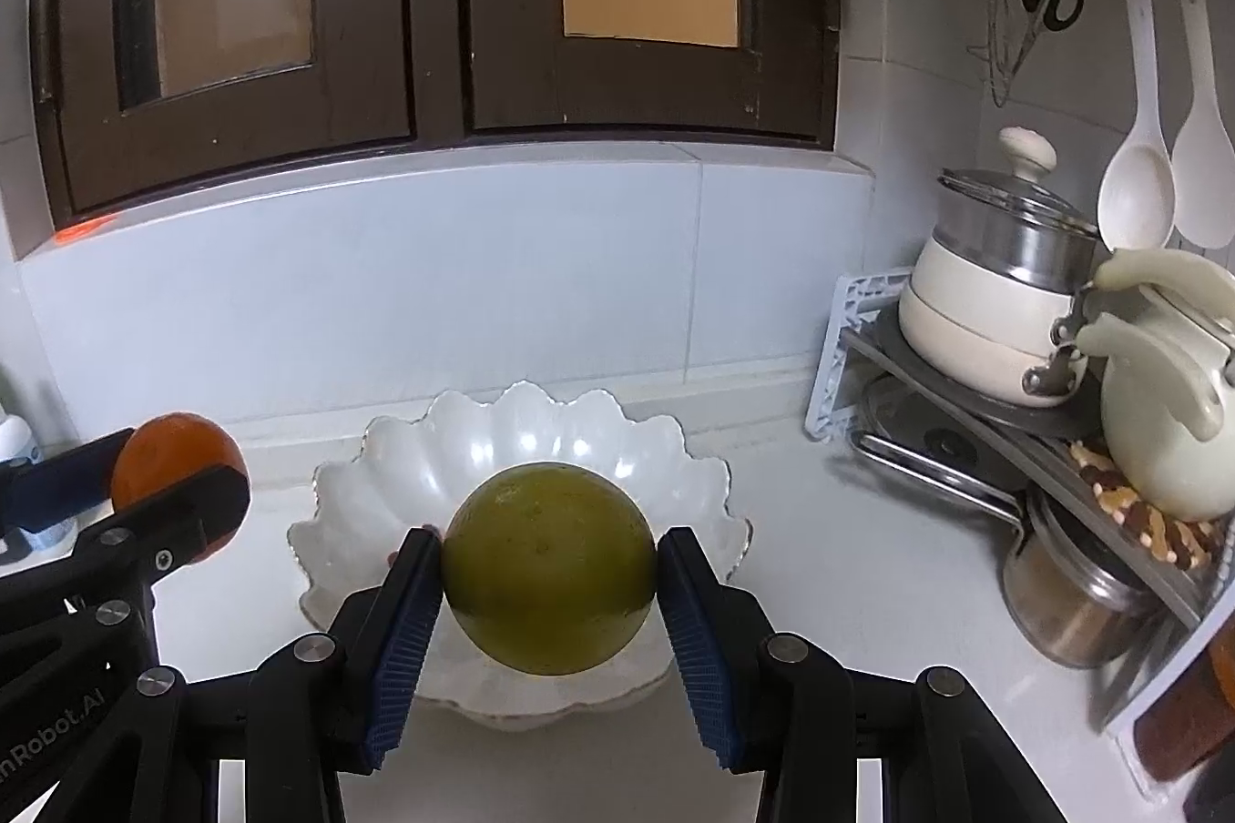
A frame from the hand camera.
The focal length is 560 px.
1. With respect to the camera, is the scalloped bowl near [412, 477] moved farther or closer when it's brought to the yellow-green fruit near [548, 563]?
closer
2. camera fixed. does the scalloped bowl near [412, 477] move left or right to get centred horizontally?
right
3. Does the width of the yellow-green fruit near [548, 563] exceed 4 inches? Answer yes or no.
no
